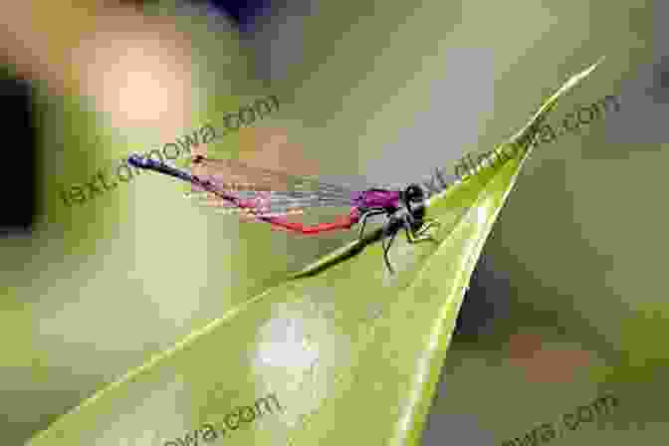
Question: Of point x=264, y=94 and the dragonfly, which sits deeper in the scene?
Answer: Point x=264, y=94

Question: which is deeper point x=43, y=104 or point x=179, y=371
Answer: Point x=43, y=104

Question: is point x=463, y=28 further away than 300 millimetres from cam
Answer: No

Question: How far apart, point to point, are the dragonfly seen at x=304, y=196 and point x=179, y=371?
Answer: Approximately 41 millimetres

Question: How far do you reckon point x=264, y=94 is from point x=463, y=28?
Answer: Approximately 30 millimetres

